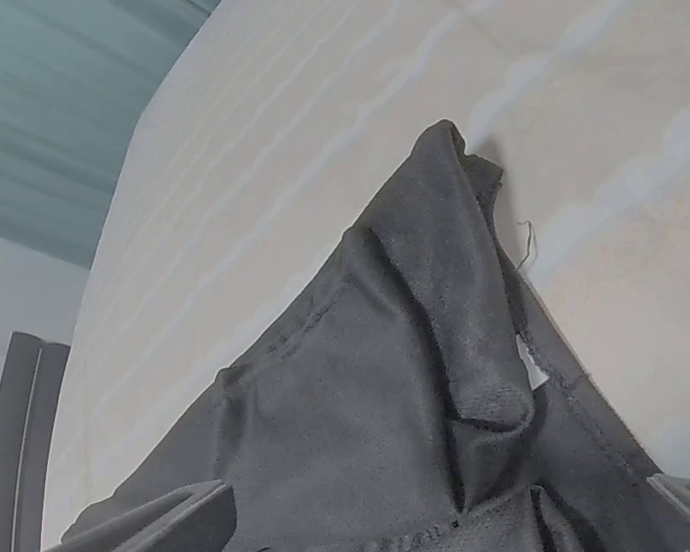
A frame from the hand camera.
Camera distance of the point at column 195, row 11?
approximately 1408 millimeters
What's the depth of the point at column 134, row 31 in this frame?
approximately 1439 millimeters
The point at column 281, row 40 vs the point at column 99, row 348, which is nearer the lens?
the point at column 281, row 40
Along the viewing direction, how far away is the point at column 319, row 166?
approximately 286 millimeters
